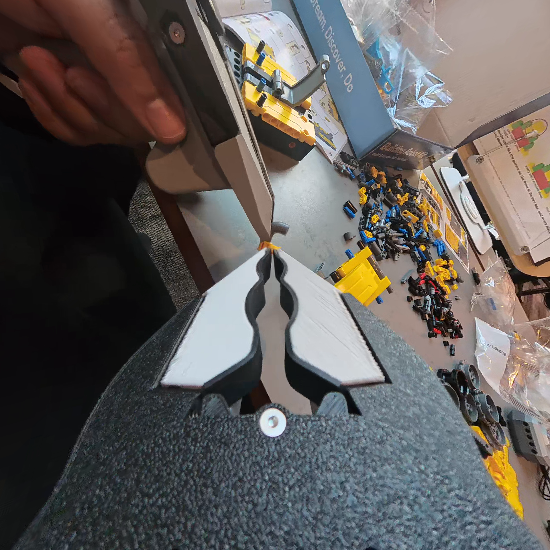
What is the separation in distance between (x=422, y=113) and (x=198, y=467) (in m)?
0.531

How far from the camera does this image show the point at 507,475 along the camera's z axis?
11.17 inches

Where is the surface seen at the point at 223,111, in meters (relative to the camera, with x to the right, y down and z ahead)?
(-0.022, -0.070, 0.098)

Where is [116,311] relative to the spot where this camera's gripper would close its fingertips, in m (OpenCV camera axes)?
(-0.181, 0.056, 0.112)

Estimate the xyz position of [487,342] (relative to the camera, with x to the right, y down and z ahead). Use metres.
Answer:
(0.328, 0.103, 0.355)

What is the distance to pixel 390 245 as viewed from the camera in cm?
29.6

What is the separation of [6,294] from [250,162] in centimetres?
20.7

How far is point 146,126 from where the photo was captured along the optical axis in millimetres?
105

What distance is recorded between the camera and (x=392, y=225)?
319 mm

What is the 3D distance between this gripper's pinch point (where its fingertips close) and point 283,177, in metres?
0.109

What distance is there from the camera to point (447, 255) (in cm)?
38.9

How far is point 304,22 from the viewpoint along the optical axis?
1.095 feet

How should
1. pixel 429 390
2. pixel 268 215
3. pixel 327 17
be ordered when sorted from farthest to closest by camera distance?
pixel 327 17, pixel 268 215, pixel 429 390

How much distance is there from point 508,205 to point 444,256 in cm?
19.5

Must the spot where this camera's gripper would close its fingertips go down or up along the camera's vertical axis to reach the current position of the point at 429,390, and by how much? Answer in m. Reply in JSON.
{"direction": "down", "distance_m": 0.045}

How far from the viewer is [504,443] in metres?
0.277

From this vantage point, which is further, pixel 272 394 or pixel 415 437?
pixel 272 394

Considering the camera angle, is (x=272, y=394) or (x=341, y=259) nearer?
(x=272, y=394)

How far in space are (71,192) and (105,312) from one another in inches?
5.24

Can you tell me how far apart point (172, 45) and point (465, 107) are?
54.1 cm

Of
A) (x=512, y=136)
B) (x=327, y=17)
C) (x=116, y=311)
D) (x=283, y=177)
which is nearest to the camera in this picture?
(x=283, y=177)

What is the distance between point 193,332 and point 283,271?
0.056m

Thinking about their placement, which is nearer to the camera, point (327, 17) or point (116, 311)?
point (116, 311)

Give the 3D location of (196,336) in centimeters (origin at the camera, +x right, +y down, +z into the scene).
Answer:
(-2.6, 2.1, 7.7)

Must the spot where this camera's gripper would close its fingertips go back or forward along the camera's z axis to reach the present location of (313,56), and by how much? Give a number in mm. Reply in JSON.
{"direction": "forward", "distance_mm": 185}

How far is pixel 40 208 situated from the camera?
8.54 inches

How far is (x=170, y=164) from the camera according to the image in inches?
4.84
